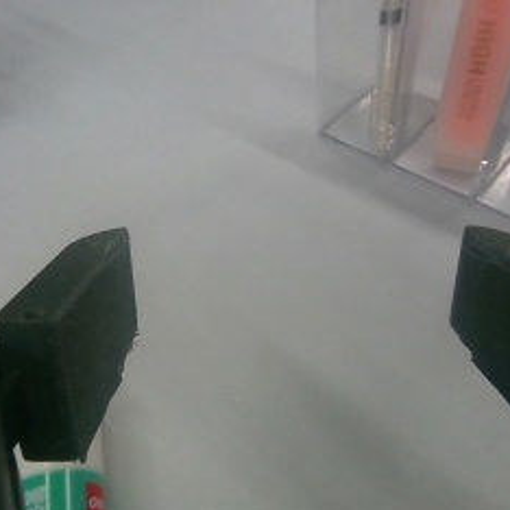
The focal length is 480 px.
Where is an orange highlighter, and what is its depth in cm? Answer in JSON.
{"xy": [478, 73], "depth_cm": 17.2}
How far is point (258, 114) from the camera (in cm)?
25.5
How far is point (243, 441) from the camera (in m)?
0.147
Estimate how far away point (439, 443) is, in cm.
14.1
